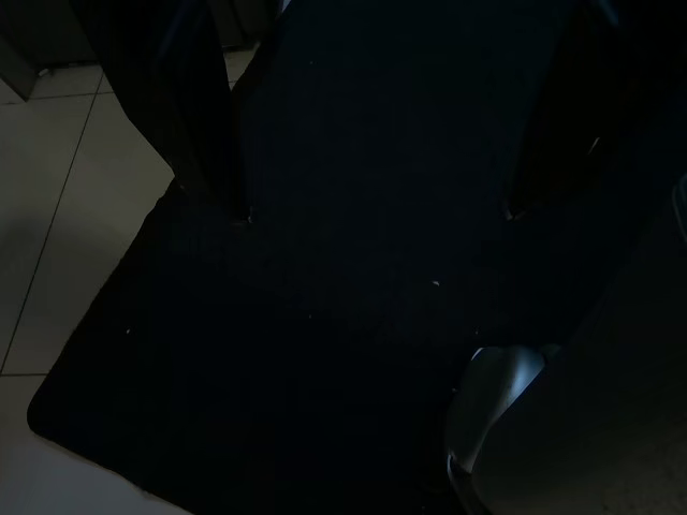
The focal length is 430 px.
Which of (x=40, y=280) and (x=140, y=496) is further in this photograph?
(x=40, y=280)

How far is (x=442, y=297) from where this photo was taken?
2.055ft

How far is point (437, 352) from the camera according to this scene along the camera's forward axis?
598 mm

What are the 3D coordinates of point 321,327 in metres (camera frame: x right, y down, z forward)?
(-0.033, 0.094, 0.632)

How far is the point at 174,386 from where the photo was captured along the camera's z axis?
62.7 centimetres

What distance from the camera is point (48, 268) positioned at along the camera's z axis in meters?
0.817

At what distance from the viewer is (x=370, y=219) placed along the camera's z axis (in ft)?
2.248

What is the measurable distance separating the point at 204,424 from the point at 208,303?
0.180 metres

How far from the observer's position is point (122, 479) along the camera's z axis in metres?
0.598

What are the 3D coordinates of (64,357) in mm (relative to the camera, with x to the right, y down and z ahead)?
(-439, 147, 661)

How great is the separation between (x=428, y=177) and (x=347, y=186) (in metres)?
0.135

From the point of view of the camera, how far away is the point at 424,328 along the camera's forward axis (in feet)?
2.012

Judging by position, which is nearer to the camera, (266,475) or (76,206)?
(266,475)

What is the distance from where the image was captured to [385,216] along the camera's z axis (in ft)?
2.246

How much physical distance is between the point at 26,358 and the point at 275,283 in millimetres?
487

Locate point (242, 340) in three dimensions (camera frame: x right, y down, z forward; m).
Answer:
(-0.153, 0.114, 0.639)

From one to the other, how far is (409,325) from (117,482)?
0.477 metres

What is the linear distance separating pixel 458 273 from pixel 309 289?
0.747 feet

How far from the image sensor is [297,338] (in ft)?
2.067

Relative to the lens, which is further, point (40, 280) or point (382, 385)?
point (40, 280)

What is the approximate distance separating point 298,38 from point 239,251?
480 millimetres
